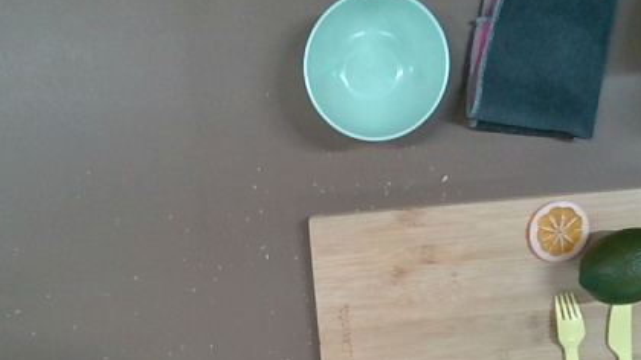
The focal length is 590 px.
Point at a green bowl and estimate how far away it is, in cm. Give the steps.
Location: (377, 60)
Edge pixels: (304, 65), (449, 65)
Size in pixels = 449 - 304 = 145 px
Physical size ≈ 12.1 cm
Depth = focal length * physical size / size in pixels = 590 * 12.1 / 145 = 49.2 cm
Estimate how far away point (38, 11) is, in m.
0.527
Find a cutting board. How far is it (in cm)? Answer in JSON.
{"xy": [438, 347], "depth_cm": 58.1}
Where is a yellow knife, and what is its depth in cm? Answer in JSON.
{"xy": [618, 328], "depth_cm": 57.1}
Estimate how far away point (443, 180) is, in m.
0.558
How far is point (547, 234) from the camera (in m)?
0.551
